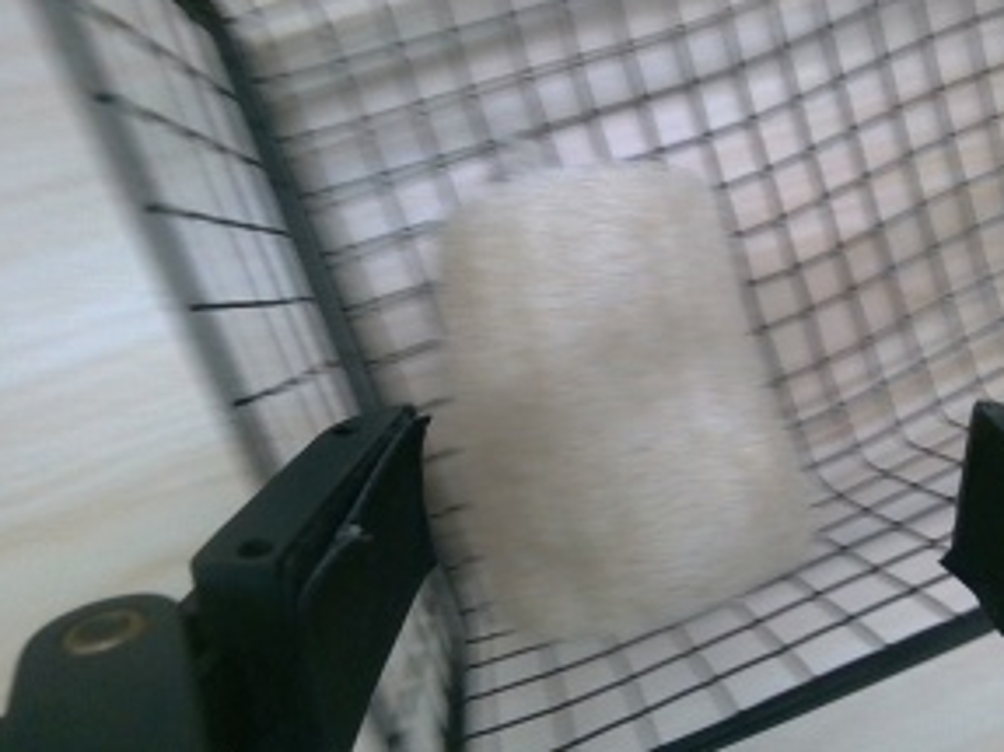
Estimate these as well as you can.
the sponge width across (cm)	6
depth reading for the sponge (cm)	13
